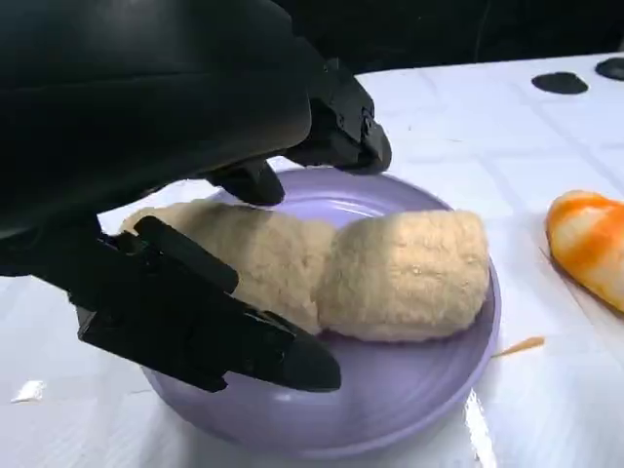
(1) Which sits further from the lens, the spot at 349,40 or the spot at 467,253?
Solution: spot at 349,40
(2) Where in the image do you see the towel, and how far from the camera (in inches)? It may not be in the frame, in which case answer "absent".
Solution: 391,277, 7.1 in
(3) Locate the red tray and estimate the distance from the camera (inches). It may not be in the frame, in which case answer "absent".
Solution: absent
